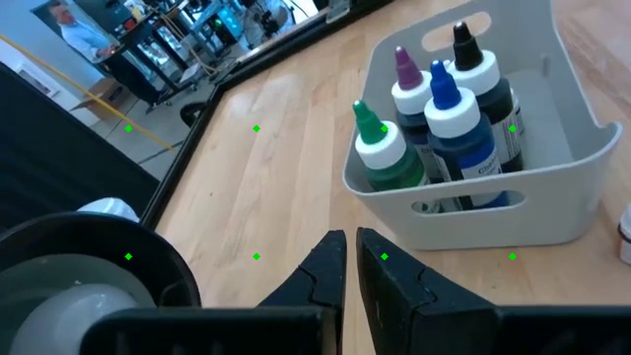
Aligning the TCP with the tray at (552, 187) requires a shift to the right.
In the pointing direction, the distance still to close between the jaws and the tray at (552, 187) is 4.3 cm.
